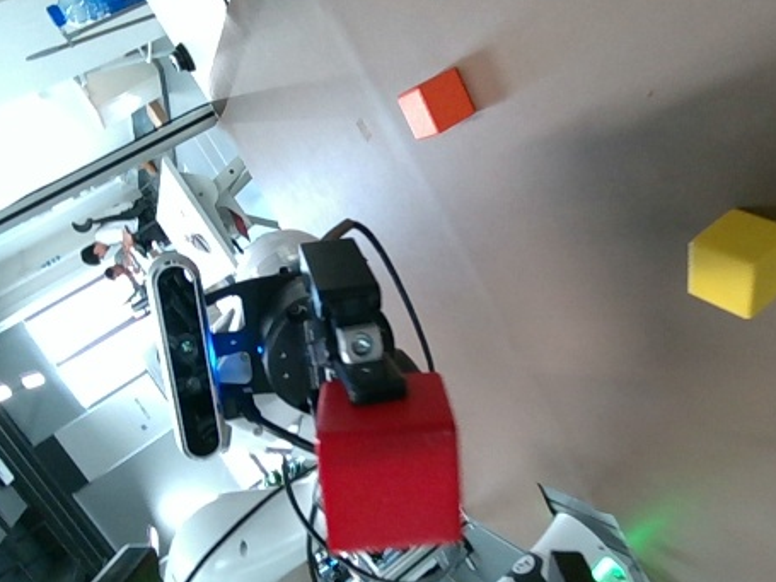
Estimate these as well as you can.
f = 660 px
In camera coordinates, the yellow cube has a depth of 0.419 m.
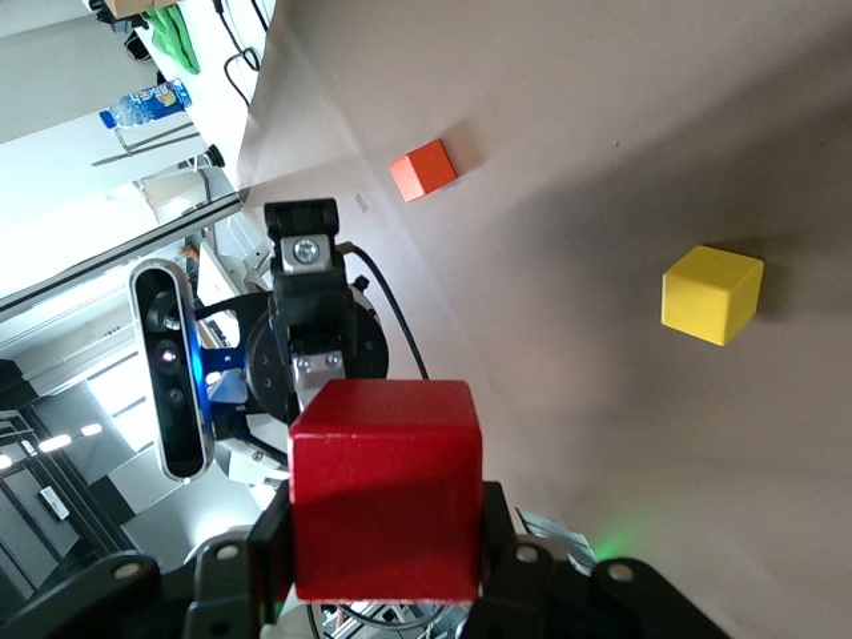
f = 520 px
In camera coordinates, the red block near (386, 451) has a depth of 0.133 m.
